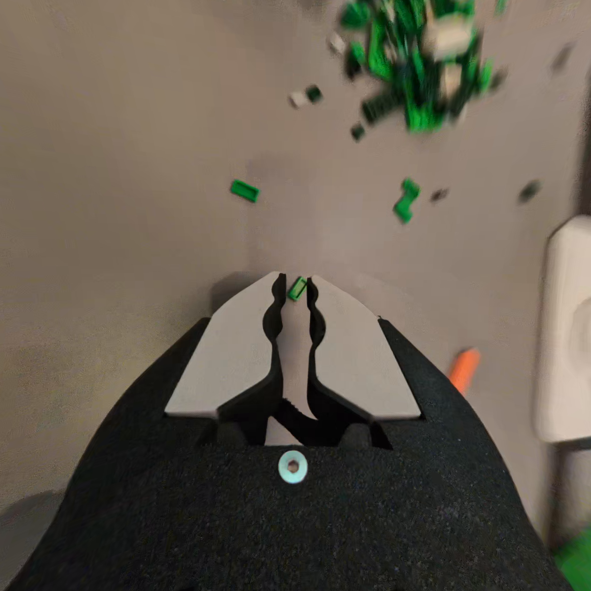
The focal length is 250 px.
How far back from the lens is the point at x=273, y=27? 0.156 metres
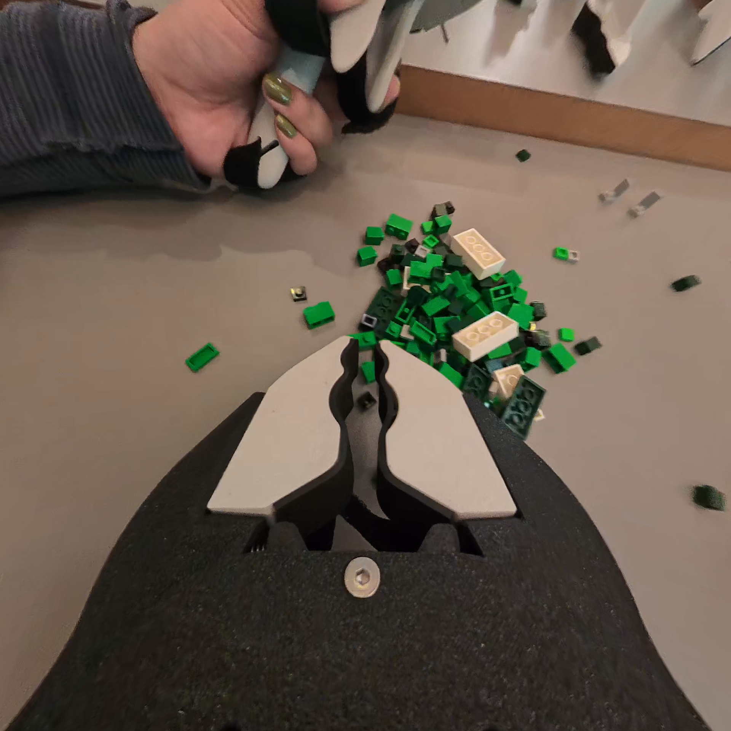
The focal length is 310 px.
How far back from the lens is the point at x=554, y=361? 0.188 metres
